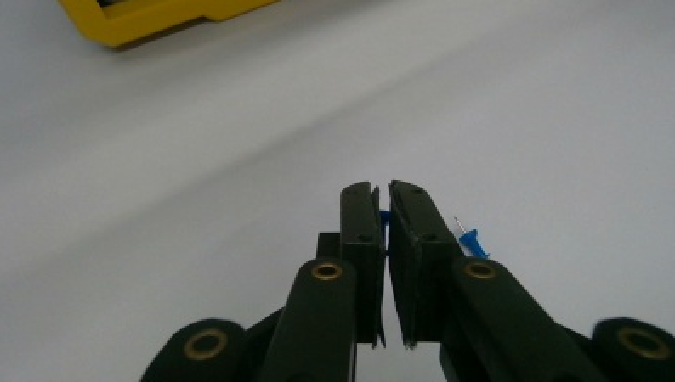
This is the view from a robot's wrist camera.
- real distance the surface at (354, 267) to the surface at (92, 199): 159 mm.
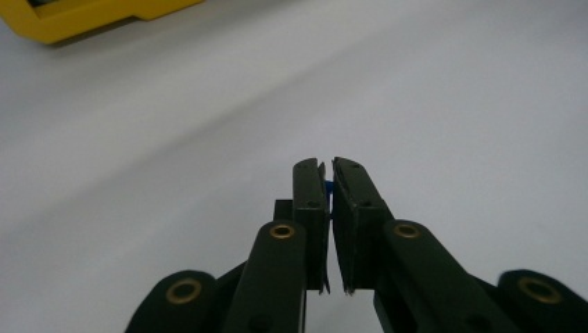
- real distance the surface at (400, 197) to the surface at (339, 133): 51 mm.
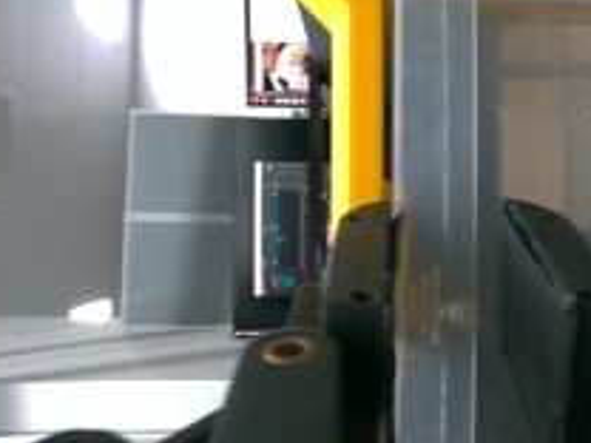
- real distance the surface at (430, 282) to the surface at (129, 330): 2038 mm.
